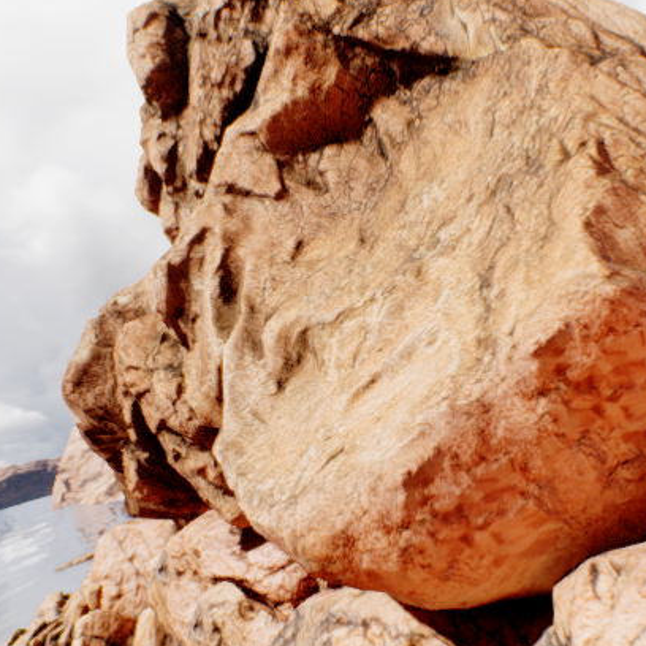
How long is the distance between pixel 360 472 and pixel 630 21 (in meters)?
18.9

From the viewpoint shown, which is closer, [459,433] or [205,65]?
[459,433]

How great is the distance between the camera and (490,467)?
330 inches

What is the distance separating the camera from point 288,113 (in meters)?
16.0

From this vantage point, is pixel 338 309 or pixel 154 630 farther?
pixel 154 630

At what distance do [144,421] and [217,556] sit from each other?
698cm

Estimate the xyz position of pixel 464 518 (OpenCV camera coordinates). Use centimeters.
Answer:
(243, 336, 818)

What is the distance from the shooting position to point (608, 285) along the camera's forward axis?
8.15 meters

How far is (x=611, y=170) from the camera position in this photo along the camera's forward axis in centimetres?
1069

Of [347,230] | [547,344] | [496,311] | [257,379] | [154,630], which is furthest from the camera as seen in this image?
[154,630]

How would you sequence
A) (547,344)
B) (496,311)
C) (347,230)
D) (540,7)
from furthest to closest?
(540,7), (347,230), (496,311), (547,344)

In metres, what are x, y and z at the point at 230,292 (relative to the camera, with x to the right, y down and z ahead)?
(-2.43, -0.74, 13.95)

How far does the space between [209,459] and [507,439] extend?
34.3 ft

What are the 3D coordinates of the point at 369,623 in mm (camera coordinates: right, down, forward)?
(1031, 6649, 10426)

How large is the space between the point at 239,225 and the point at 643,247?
10.0 m

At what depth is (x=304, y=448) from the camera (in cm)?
935

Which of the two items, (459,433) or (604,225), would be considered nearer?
(459,433)

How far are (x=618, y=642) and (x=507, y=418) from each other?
3.92 metres

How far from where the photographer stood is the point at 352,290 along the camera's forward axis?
1182 cm

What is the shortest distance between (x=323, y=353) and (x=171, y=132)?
41.8 feet

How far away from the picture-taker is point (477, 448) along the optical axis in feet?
27.3

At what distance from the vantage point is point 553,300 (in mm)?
8348

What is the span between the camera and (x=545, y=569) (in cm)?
905
